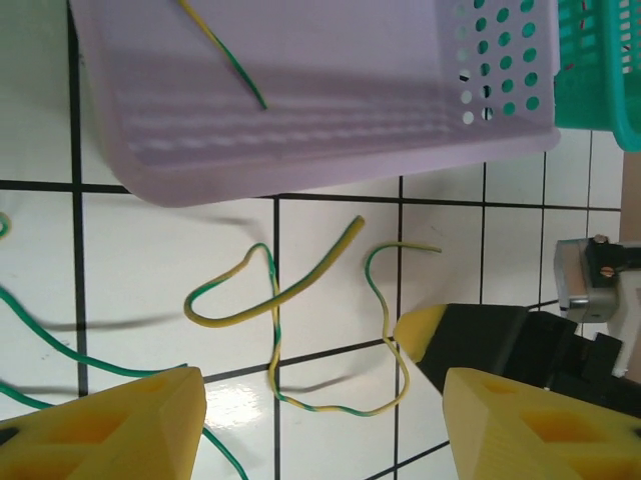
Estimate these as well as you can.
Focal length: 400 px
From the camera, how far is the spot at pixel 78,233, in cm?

approx. 17.6 centimetres

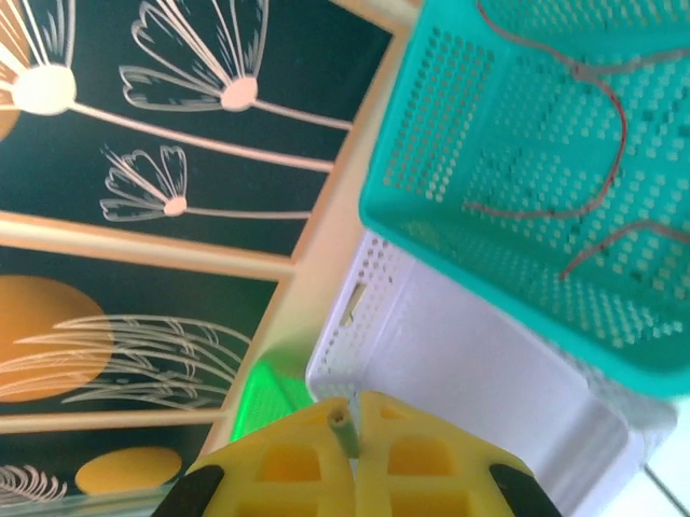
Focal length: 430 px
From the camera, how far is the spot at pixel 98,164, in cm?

approx. 43.3 centimetres

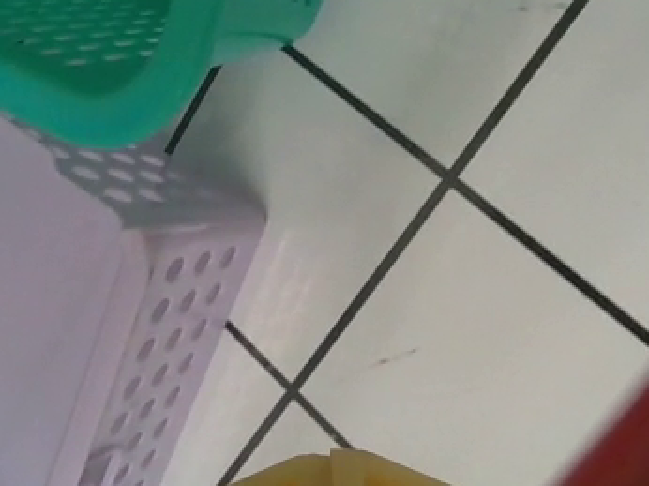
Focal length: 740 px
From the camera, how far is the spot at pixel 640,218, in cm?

approx. 21.6 centimetres

